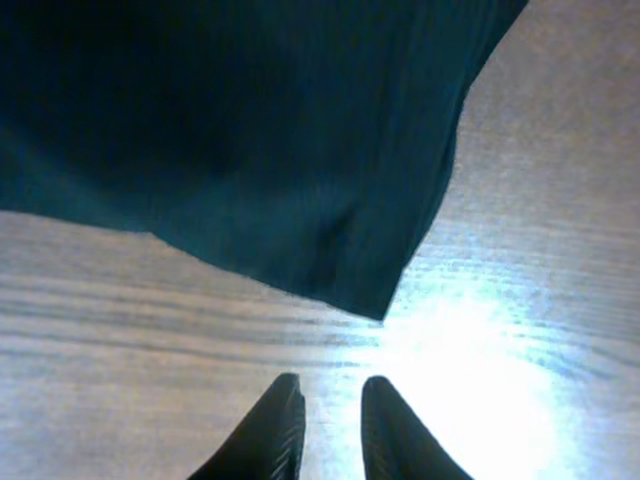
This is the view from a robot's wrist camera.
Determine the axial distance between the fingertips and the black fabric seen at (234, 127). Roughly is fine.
8 cm.

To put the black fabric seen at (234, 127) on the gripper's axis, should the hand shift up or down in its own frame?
Up.

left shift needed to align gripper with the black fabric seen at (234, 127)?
Yes.

